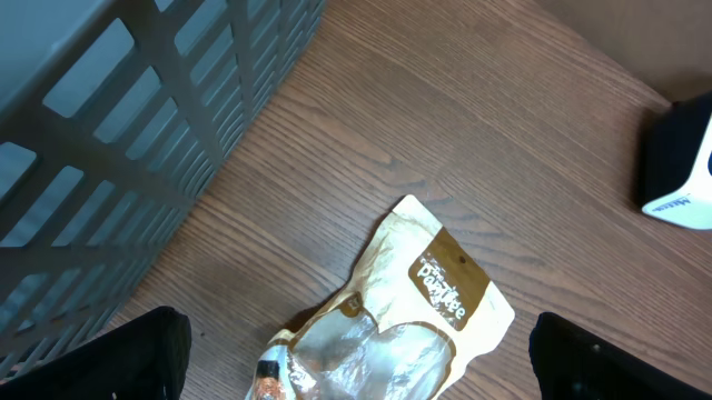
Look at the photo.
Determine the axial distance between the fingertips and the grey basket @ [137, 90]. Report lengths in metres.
0.04

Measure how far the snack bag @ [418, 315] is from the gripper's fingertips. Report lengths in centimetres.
21

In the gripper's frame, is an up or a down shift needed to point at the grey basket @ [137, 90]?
up

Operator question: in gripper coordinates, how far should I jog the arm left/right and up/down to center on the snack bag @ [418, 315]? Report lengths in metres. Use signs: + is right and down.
(0.05, 0.14)

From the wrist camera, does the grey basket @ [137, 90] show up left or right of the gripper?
left

